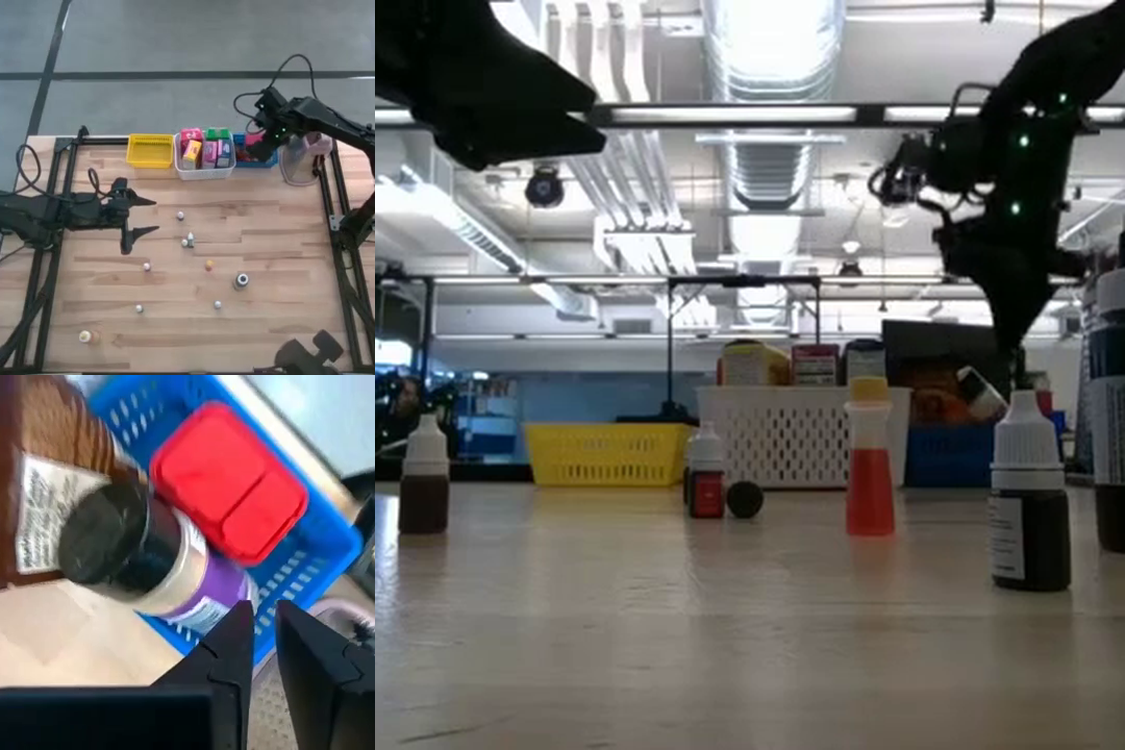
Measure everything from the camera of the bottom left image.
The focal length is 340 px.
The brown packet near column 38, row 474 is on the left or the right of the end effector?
left
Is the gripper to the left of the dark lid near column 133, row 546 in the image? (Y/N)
N
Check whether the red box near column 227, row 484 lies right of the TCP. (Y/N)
N
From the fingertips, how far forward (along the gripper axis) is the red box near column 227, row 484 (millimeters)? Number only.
54
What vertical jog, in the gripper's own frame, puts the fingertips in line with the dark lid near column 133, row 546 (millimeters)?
20 up
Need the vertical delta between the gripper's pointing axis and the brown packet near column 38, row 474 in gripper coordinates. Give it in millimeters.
43 up
